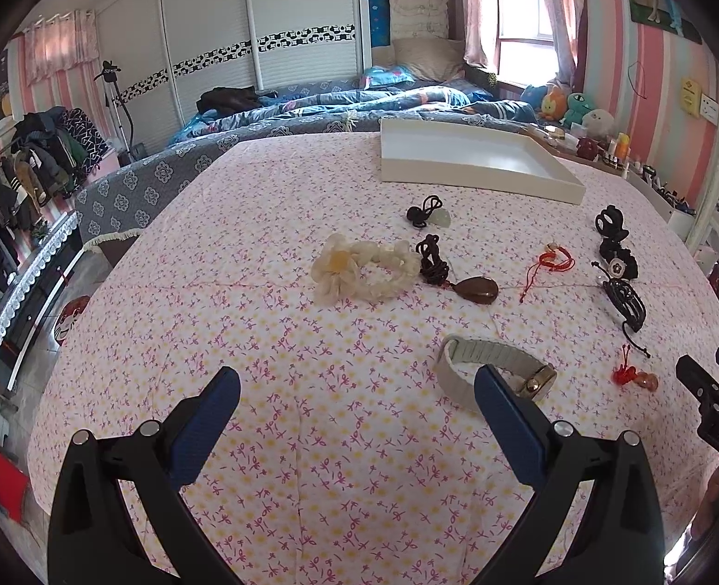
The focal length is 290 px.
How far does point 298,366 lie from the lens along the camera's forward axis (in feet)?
0.618

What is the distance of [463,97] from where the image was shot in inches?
50.44

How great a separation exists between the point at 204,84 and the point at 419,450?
10.626 feet

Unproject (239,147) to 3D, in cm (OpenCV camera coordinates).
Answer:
(-26.1, -31.5, 52.8)

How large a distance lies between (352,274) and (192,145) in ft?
3.024

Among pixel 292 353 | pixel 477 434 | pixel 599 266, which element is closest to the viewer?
pixel 477 434

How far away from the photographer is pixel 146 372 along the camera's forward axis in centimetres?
17.9

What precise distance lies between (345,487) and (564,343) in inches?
7.71

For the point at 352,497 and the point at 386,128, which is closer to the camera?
the point at 352,497

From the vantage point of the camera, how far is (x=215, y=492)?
125 mm

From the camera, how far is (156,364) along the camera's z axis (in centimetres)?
18.5

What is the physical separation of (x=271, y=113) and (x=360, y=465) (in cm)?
175.2

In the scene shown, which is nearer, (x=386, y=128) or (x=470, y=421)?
(x=470, y=421)

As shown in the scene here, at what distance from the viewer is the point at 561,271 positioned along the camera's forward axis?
243 millimetres

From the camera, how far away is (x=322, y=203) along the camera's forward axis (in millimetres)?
329

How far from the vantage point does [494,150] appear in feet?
1.535

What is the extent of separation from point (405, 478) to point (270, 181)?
1.311ft

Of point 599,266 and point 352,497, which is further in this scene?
point 599,266

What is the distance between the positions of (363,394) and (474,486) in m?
0.092

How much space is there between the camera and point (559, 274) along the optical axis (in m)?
0.241

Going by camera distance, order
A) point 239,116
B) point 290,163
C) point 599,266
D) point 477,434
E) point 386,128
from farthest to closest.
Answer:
point 239,116
point 386,128
point 290,163
point 599,266
point 477,434

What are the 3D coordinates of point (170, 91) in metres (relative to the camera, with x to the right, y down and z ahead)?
(-1.960, -2.082, 1.918)

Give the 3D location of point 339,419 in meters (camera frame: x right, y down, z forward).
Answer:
(-0.012, 0.077, 0.162)
